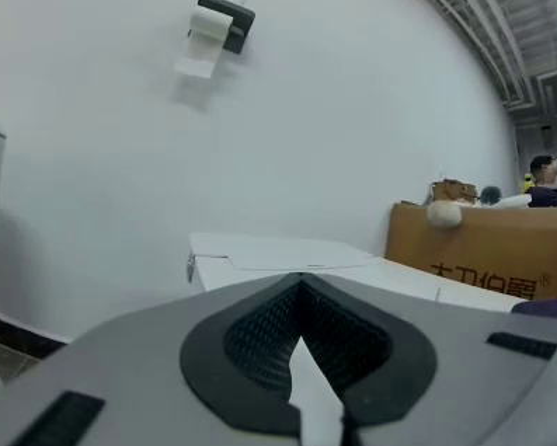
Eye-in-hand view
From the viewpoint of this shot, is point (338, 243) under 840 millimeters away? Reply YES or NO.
YES
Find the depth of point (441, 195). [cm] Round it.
85 centimeters
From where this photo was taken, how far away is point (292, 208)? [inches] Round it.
26 inches
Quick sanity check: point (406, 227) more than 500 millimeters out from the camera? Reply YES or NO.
YES
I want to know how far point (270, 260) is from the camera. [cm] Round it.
35 centimeters
